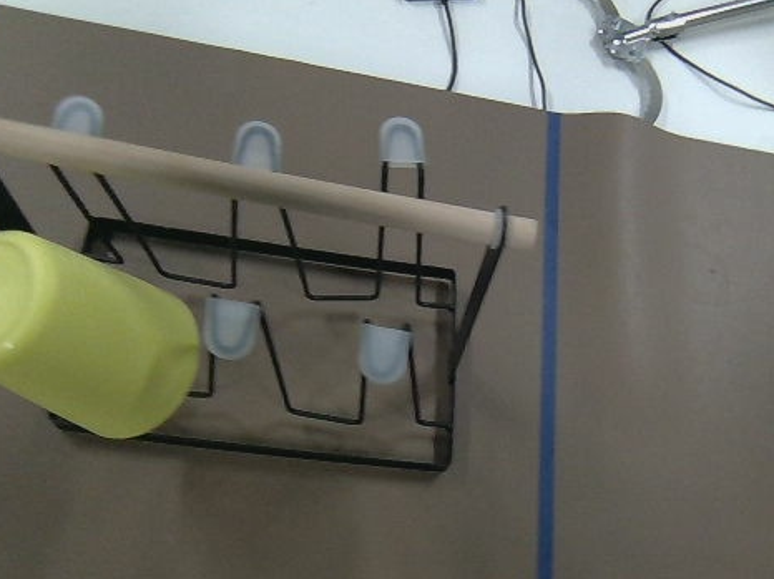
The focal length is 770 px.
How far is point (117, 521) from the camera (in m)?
0.43
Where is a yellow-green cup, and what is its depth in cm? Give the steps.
Location: (95, 344)
Opposite edges: (33, 400), (101, 264)
Span in pixels = sqrt((101 - 33)^2 + (400 - 264)^2) = 152 px
Physical span ≈ 6.3 cm
Distance = focal length * physical span / span in pixels = 770 * 6.3 / 152 = 31.9 cm
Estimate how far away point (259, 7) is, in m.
0.69
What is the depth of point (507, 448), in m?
0.48
